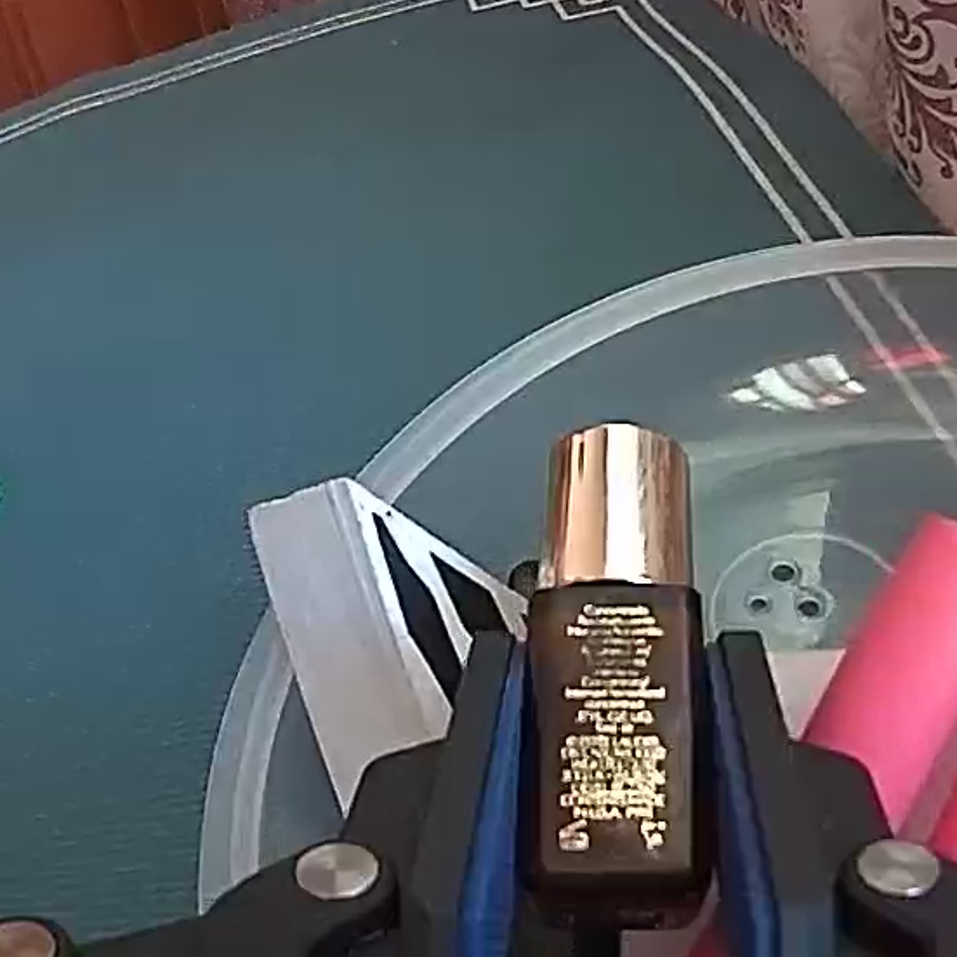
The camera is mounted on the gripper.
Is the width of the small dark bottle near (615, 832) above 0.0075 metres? Yep
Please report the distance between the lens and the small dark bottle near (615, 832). 0.101 metres
